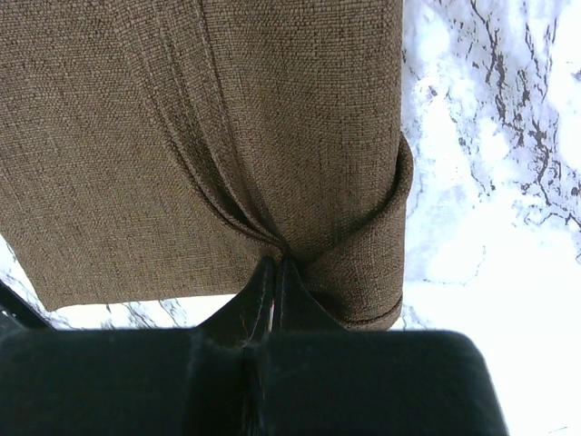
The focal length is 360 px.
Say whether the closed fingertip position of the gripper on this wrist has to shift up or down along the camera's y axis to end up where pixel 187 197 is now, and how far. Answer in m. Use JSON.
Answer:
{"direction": "up", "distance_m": 0.028}

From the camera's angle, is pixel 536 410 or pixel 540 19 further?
pixel 536 410

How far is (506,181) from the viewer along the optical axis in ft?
0.406

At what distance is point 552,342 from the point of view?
0.164 metres

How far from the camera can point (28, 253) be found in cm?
15.0

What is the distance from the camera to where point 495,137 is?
116 mm

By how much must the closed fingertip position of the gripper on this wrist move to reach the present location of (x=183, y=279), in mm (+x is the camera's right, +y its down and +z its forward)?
(-42, 6, 6)

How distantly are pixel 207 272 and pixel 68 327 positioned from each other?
0.121 metres

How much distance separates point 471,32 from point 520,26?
0.042 ft

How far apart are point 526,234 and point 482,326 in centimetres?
5.3

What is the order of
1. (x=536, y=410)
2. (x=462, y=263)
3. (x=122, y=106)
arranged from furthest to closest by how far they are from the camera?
1. (x=536, y=410)
2. (x=462, y=263)
3. (x=122, y=106)

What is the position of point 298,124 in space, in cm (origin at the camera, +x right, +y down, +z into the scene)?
(0.2, -2.9, 11.0)

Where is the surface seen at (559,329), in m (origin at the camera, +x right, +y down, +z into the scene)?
(0.120, 0.049, 0.159)

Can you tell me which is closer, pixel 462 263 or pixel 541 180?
pixel 541 180

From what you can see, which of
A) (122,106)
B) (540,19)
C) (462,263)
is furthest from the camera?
(462,263)

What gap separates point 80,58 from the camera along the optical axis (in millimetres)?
112

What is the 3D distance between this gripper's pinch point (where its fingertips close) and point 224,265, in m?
0.023

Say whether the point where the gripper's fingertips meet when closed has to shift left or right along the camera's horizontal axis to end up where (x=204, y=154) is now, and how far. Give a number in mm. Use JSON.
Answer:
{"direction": "left", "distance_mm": 24}

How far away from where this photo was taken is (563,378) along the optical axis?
0.581 ft

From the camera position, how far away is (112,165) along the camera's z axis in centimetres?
13.1

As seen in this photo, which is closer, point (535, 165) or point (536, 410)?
point (535, 165)

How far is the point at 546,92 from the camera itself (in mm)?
106

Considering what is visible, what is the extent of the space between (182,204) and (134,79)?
4.6 centimetres

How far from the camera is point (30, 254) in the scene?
0.151 metres

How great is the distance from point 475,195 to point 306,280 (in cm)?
6.9

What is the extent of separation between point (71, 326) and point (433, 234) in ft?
0.682

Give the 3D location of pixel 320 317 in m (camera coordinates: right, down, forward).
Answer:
(0.007, 0.024, 0.086)
